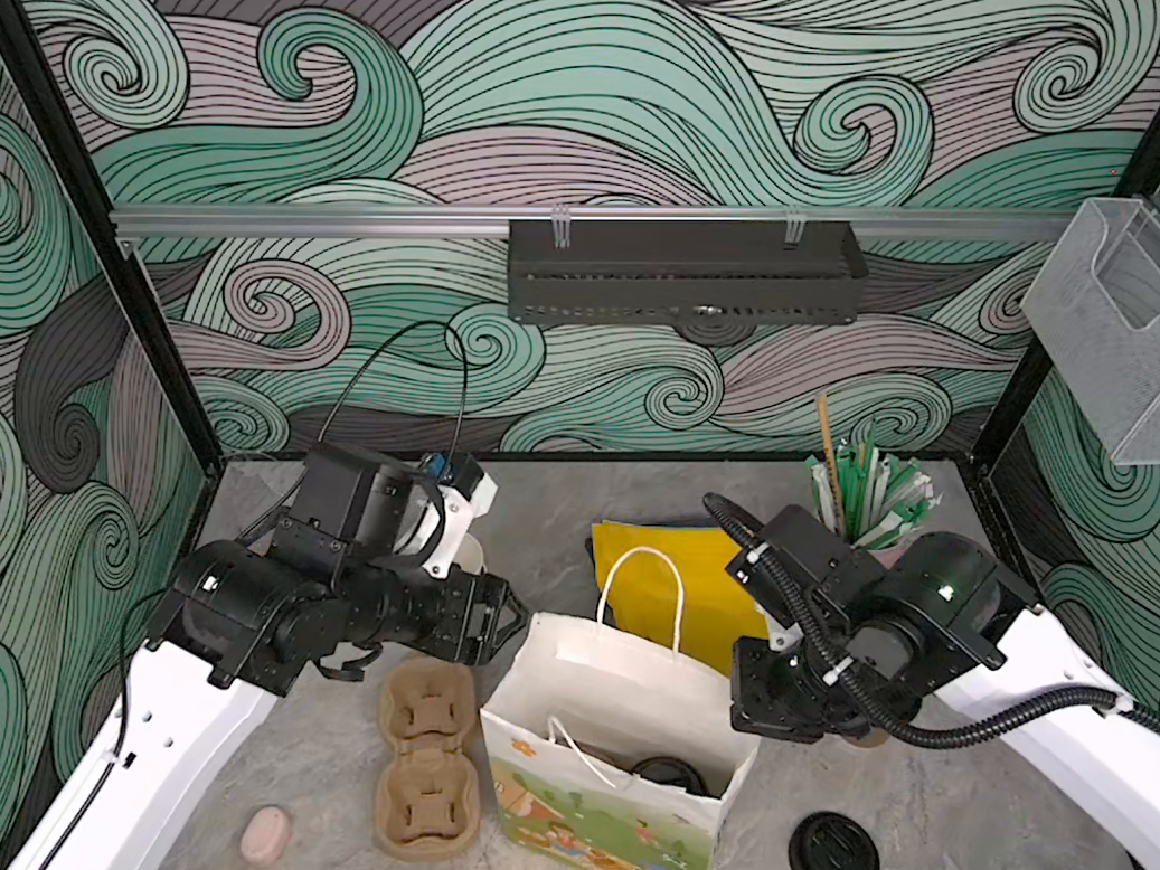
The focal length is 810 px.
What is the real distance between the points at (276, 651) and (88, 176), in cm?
76.7
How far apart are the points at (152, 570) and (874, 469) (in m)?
0.946
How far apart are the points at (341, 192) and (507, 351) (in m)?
0.300
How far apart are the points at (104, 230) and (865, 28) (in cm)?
87.2
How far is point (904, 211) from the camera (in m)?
0.974
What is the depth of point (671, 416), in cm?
123.5
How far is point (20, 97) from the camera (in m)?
0.844
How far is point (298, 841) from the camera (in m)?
0.864
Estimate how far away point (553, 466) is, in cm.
124.5
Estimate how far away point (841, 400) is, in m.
1.210
